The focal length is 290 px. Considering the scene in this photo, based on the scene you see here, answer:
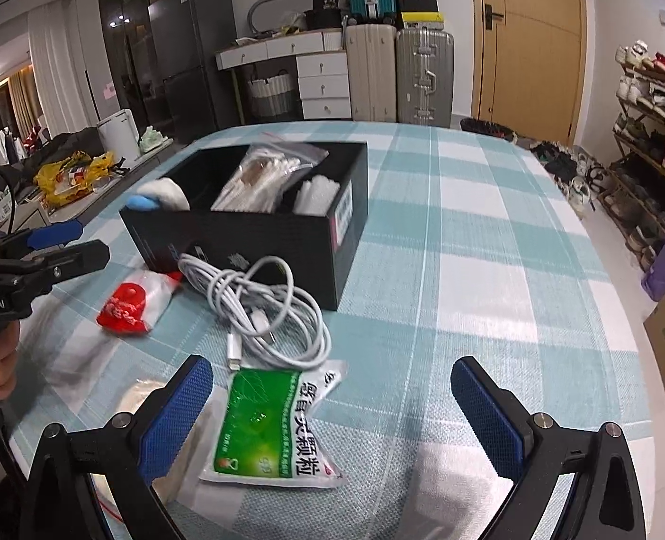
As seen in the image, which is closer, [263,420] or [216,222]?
[263,420]

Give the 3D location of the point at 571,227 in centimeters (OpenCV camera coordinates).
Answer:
(26.9, -5.0, 24.2)

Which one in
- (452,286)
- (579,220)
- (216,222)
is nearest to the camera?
(216,222)

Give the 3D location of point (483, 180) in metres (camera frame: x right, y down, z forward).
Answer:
(0.190, -0.114, 0.319)

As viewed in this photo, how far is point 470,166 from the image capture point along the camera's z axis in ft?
1.146

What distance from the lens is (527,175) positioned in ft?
1.097

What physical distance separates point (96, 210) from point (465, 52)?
93.02 inches

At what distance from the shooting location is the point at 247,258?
0.583 ft

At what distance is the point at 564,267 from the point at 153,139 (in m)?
1.275

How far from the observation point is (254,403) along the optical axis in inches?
5.27

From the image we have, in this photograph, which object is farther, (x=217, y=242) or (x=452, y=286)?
(x=452, y=286)

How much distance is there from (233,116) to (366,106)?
1.115 meters

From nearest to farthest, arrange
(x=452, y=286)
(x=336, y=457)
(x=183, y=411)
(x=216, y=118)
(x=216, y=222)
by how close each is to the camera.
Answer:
(x=183, y=411) → (x=336, y=457) → (x=216, y=222) → (x=452, y=286) → (x=216, y=118)

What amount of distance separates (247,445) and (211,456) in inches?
0.83

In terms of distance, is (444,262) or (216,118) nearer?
(444,262)

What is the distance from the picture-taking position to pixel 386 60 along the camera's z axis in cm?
139.6

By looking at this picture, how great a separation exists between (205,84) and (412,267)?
2317 millimetres

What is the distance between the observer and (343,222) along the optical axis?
0.581 ft

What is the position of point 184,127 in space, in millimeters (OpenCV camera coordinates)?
(-1280, -1248, 2077)

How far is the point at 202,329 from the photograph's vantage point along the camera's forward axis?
7.37 inches

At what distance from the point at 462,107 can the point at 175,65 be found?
2.305m

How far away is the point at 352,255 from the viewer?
0.216m

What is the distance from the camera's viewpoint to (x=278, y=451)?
0.113 m
